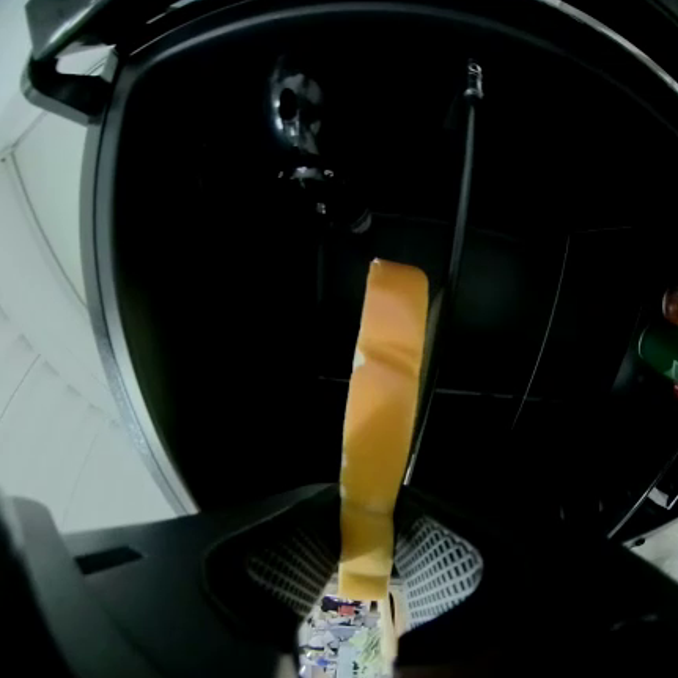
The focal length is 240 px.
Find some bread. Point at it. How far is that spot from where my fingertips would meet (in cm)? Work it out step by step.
Where the fingertips would meet: at (357, 483), depth ~ 10.7 cm
Bread: at (378, 417), depth ~ 8.4 cm
Forward = object depth - fingertip depth = 8.4 - 10.7 = -2.3 cm
Right of the fingertips ~ 0.9 cm
Down from the fingertips ~ -3.7 cm
Total distance = sqrt(forward**2 + right**2 + down**2) = sqrt((-2.3)**2 + 0.9**2 + (-3.7)**2) = 4.4 cm
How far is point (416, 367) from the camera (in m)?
0.087
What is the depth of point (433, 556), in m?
0.067
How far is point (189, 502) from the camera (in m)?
0.130
